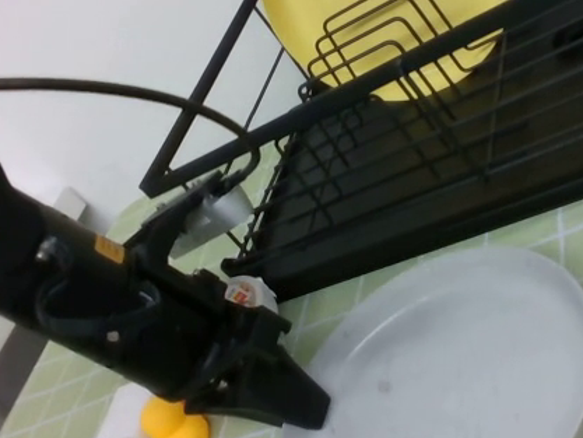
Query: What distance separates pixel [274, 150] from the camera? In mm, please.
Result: 828 mm
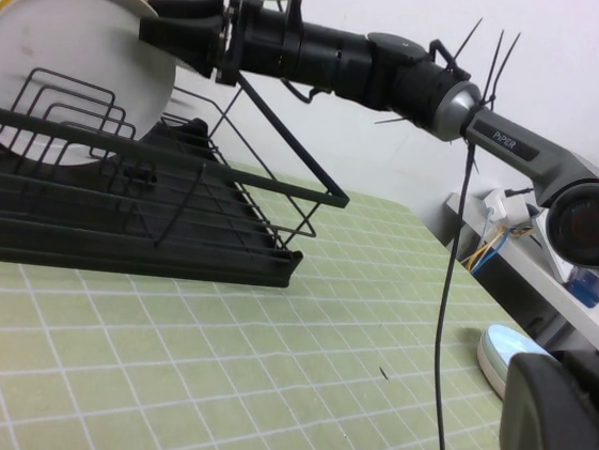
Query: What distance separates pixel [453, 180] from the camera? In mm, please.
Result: 1459 mm
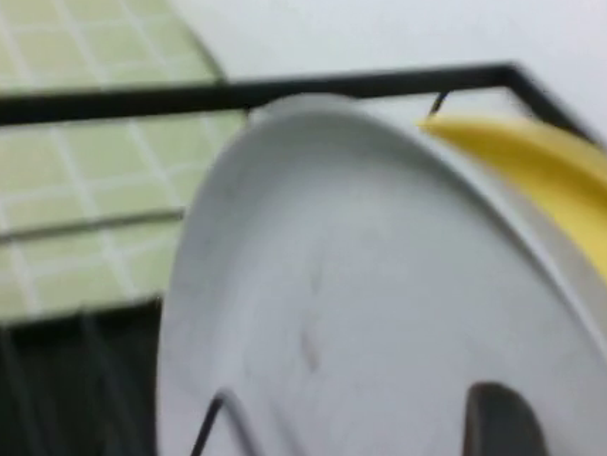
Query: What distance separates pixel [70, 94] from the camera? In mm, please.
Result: 257 mm
